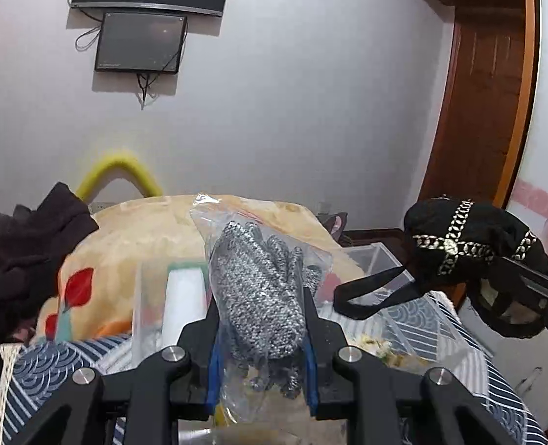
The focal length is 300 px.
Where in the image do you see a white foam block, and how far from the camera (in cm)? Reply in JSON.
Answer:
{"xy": [185, 297], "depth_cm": 20.9}

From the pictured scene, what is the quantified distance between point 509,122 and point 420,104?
2.350 feet

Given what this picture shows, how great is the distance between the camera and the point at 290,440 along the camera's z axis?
0.192 metres

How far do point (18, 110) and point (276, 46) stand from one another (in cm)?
135.7

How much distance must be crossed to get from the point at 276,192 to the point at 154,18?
1.179 m

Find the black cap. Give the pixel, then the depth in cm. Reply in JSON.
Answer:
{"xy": [473, 243], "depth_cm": 13.2}

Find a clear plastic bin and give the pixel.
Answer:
(366, 258)

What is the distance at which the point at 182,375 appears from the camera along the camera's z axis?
0.073 meters

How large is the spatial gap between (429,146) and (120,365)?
7.908ft

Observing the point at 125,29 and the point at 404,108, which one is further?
the point at 404,108

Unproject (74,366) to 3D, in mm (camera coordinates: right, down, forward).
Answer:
(-176, 128, 201)

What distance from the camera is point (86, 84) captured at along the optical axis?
109.2 centimetres

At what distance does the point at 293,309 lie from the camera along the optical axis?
0.098 meters

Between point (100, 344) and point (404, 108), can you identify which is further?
point (404, 108)

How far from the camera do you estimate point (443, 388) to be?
61 millimetres

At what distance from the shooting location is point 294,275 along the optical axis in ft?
0.360

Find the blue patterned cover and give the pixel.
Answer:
[67,370]

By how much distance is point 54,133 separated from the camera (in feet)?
3.655

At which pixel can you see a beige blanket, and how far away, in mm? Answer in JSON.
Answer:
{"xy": [146, 229], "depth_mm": 629}

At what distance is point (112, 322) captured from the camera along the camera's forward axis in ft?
1.476

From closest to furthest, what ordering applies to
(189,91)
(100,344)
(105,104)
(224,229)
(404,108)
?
1. (224,229)
2. (100,344)
3. (105,104)
4. (189,91)
5. (404,108)

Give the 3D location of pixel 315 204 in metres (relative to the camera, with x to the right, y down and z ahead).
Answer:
(0.273, -0.120, 1.952)
